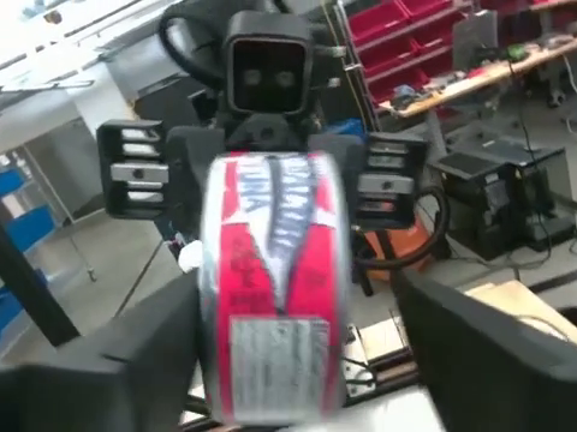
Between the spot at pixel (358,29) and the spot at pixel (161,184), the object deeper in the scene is the spot at pixel (358,29).
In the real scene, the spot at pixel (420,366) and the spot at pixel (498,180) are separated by 232 cm, point to point.
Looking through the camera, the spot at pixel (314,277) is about 9 cm away.
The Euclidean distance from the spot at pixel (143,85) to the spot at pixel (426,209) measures 396 cm.
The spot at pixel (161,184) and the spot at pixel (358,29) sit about 441 cm from each other.
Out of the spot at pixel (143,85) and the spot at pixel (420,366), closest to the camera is the spot at pixel (420,366).
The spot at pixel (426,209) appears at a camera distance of 249 cm.
